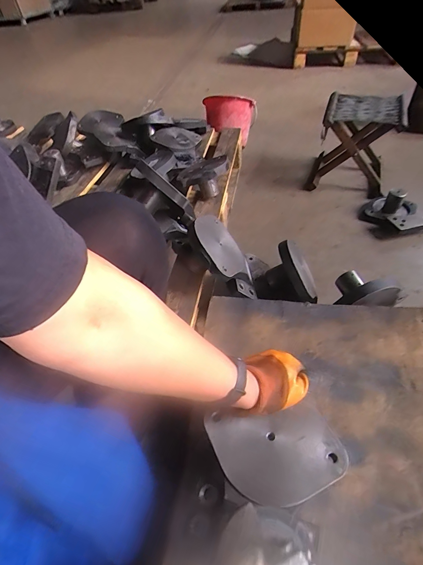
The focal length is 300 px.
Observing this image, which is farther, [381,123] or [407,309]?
[381,123]

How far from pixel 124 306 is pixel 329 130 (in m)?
1.063

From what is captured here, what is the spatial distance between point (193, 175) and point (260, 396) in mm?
596

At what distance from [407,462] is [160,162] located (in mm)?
864

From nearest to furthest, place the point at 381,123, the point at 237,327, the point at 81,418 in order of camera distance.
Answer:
the point at 81,418 < the point at 237,327 < the point at 381,123

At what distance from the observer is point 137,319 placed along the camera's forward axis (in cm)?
24.4

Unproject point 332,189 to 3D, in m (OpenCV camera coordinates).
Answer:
(0.435, -0.335, 1.084)

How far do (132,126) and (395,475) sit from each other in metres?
1.129

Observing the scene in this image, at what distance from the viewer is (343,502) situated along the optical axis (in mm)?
391

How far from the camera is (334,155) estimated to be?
3.394ft

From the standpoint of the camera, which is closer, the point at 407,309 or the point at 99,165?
the point at 407,309

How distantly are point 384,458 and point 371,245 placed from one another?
25.19 inches

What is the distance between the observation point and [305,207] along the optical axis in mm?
1032

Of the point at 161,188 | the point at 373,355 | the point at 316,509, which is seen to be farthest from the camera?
the point at 161,188

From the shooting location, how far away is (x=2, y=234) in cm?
15.5

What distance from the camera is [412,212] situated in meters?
0.905

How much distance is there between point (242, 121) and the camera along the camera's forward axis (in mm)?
1216

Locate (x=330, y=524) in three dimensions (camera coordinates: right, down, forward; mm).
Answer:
(150, 305, 381)

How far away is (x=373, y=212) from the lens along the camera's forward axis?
954 mm

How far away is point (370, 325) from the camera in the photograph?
50.5 cm

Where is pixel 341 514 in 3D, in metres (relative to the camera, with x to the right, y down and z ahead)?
(0.166, 0.295, 0.386)

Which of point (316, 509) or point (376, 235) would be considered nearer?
point (316, 509)

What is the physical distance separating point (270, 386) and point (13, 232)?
305 millimetres
